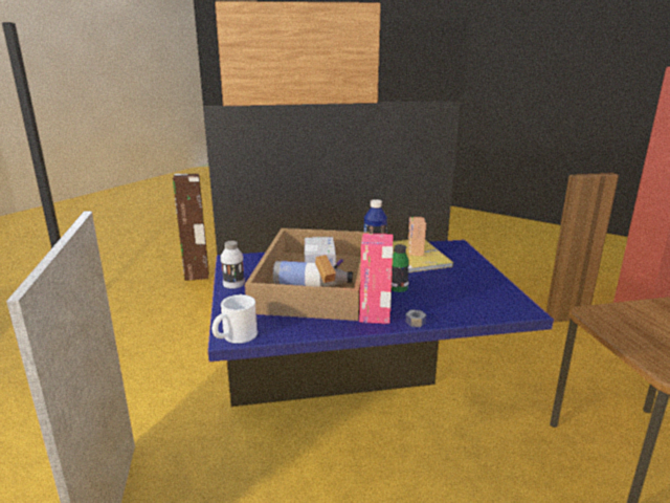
1. How far is the box at <417, 236> beyond the mug at <237, 321> as seen from the camera? Tell me briefly.
by 40.4 cm
2. Tell me the distance between point <205, 288> and the box at <417, 236>. Tell me briefly.
Just about 168.3 cm.
3. Where along the depth axis is the nut at <416, 319>, counting from the camera? Answer in a sentence.
It's 116.3 cm away.
4. which one is more distant point <205, 288> or point <429, 340>
Answer in a sentence.
The more distant is point <205, 288>.
5. From where this photo was taken, how far away is point <374, 305>? Tell me briefly.
Close to 117.0 cm.
6. Between the nut at <416, 319> and point <376, 242>, what's the distance? Tell me briefly.
Best guess: 19.4 cm.
